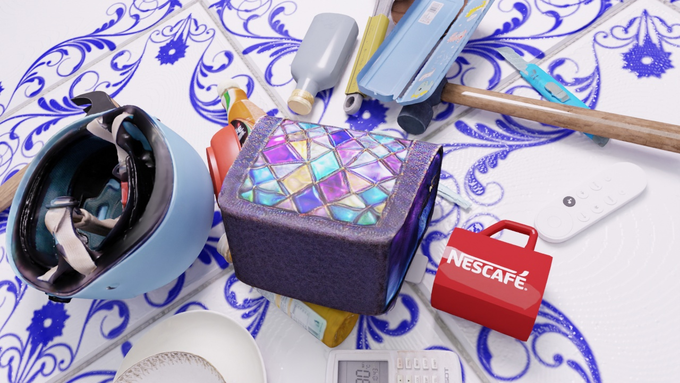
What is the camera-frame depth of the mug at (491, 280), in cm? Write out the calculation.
Edge pixels: (512, 221), (476, 323)
True span across the view ≈ 11.1 cm
Apparent span = √((512 - 476)² + (323 - 221)²) = 108 px
Focal length ≈ 490 px
Distance = focal length × true span / apparent span = 490 × 11.1 / 108 = 50.4 cm
